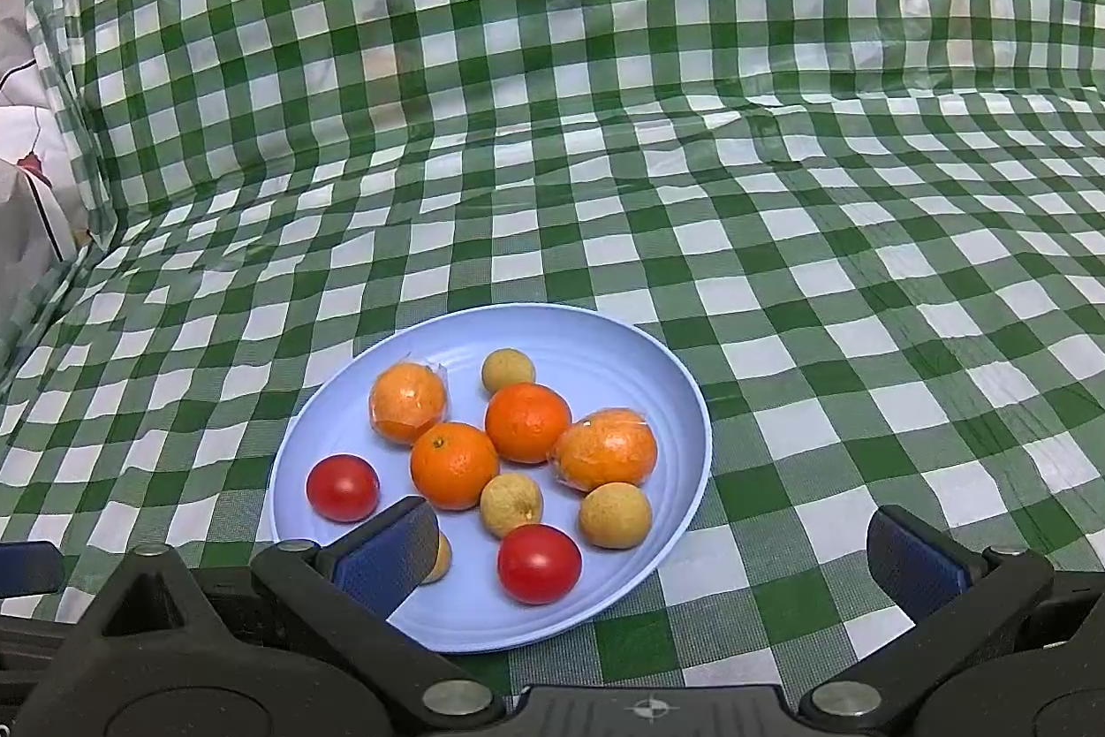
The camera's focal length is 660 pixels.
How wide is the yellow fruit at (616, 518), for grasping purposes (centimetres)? 2.9
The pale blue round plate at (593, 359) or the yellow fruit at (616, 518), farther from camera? pale blue round plate
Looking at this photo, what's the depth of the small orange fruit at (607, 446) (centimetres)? 27.0
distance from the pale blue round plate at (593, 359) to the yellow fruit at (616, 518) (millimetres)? 111
